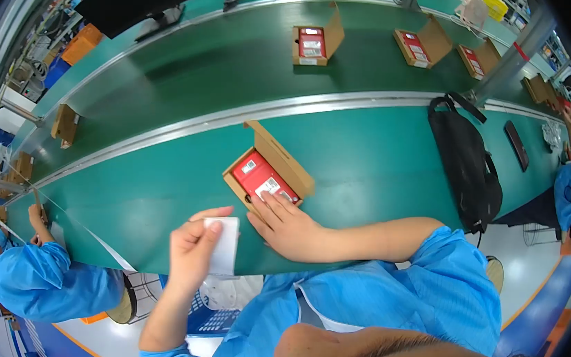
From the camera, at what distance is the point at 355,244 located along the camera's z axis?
0.984ft

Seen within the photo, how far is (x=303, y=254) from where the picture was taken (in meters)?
0.309

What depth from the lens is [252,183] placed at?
14.70 inches

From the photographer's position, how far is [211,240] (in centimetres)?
23.1

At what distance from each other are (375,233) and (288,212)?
0.144 meters

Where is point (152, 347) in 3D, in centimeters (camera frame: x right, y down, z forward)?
(-19.3, 25.3, 19.3)

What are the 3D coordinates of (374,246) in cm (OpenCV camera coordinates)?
(13.7, 10.2, 29.5)

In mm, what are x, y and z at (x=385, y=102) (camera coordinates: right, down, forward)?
(223, -169, 415)

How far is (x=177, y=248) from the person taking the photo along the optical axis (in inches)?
8.42

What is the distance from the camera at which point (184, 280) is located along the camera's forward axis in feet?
0.684

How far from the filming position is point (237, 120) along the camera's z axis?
0.419m

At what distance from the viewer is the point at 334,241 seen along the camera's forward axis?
306 millimetres

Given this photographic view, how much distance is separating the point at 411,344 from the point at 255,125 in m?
0.297

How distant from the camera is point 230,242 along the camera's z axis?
24.9 cm

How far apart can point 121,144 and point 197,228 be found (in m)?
0.430
